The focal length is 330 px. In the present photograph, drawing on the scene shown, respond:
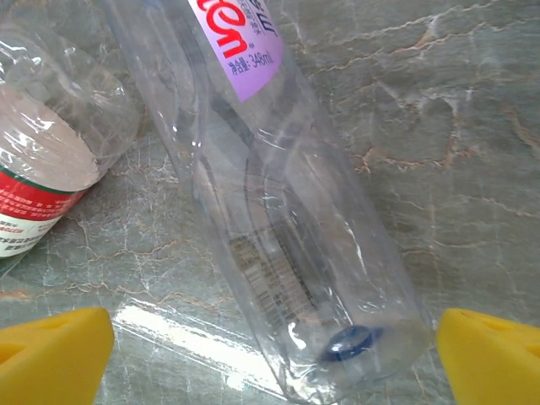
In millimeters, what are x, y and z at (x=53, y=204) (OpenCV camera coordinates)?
(-90, 2, 134)

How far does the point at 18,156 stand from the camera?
0.12m

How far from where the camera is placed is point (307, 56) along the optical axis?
14.1cm

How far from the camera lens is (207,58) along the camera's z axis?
0.10m

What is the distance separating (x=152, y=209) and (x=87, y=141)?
4.3 centimetres

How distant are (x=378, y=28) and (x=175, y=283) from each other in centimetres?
14.4

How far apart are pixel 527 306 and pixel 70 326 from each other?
14.9 cm

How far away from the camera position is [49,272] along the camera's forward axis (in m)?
0.17

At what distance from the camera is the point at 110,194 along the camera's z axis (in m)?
0.17

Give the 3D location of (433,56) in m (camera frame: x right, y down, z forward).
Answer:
(0.063, -0.056, 0.129)

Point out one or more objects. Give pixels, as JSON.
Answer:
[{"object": "clear purple-labelled bottle", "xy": [278, 228]}]

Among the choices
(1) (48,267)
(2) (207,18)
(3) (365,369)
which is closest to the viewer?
(2) (207,18)

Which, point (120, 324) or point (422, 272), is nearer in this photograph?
point (422, 272)

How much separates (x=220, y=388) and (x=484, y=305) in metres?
0.12

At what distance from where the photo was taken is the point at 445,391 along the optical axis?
0.417 ft

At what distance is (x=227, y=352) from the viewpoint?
0.15 meters

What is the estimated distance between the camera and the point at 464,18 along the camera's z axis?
0.415 feet

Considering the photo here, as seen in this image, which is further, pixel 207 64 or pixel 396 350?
pixel 396 350
